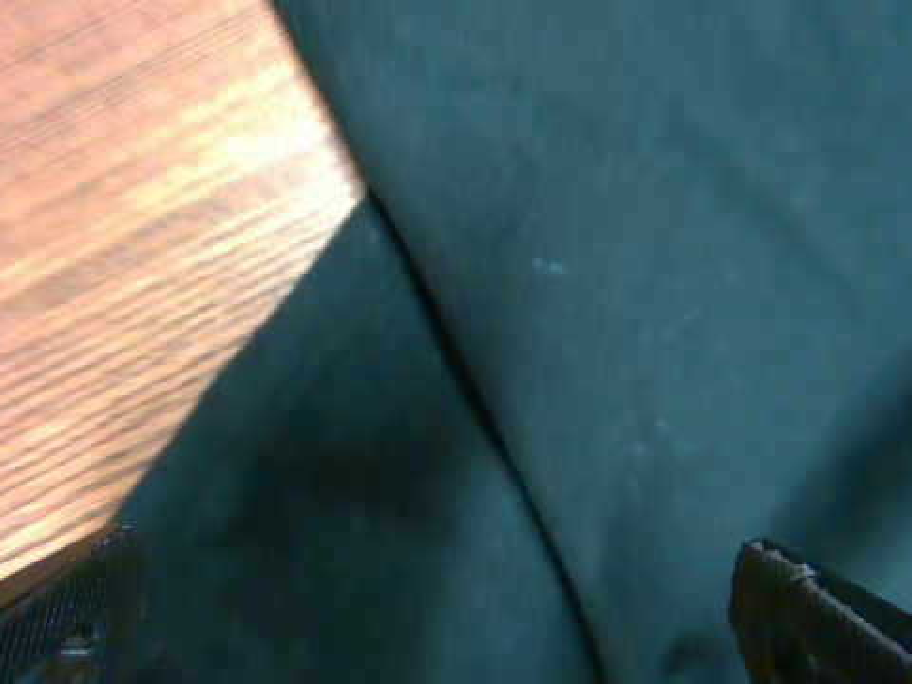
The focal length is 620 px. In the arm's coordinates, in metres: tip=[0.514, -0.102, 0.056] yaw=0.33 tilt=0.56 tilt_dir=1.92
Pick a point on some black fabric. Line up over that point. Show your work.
Black fabric: pixel (658, 341)
Spot straight below the gripper: (440, 500)
Gap right in the picture ≈ 0.057 m
Gap up in the picture ≈ 0.042 m
Picture right, in the arm's axes = (cos(yaw), sin(yaw)) = (cos(0.33), sin(0.33)) = (0.946, 0.324)
Picture up, in the arm's axes = (-sin(yaw), cos(yaw)) = (-0.324, 0.946)
Move = gap right × picture right + gap up × picture up = 0.057 × (0.946, 0.324) + 0.042 × (-0.324, 0.946) = (0.040, 0.058) m
Goal = tip + move = (0.514, -0.102) + (0.040, 0.058) = (0.554, -0.044) m
Distance to move = √(0.040² + 0.058²) = 0.070 m
Lined up before the move (within 0.02 m)? 0.070 ≥ 0.02, so no
